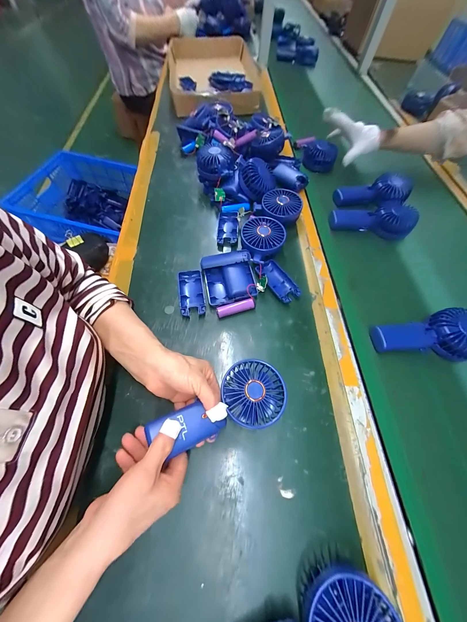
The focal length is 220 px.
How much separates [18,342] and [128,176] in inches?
53.75

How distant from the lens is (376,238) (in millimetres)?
503

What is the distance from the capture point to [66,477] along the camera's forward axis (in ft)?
0.677

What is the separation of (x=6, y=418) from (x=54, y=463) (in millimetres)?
64

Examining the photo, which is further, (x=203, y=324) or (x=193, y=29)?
(x=193, y=29)

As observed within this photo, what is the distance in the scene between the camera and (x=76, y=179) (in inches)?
51.19

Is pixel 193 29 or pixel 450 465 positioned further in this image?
pixel 193 29

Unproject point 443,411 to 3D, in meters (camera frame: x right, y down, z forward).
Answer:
(0.375, 0.179, 0.386)

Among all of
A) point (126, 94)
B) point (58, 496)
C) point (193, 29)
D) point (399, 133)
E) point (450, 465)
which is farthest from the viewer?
point (126, 94)

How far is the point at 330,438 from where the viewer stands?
30.0 centimetres

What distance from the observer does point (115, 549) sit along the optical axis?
0.179 meters

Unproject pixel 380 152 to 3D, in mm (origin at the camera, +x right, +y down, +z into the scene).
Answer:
(407, -437, 599)

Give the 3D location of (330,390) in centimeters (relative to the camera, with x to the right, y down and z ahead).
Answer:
(14.8, 12.2, 33.1)

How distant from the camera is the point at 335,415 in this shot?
1.030 ft

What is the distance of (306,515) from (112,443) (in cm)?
26.2

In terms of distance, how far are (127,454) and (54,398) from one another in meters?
0.108

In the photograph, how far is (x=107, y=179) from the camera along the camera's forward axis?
4.157ft

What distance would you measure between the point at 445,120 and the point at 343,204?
11.34 inches

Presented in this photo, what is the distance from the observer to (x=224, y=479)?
0.279 meters

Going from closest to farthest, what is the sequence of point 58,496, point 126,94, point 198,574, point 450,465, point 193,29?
1. point 58,496
2. point 198,574
3. point 450,465
4. point 193,29
5. point 126,94

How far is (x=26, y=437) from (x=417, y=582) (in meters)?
0.438

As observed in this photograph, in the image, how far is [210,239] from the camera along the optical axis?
0.472 metres

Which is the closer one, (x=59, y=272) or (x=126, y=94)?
(x=59, y=272)
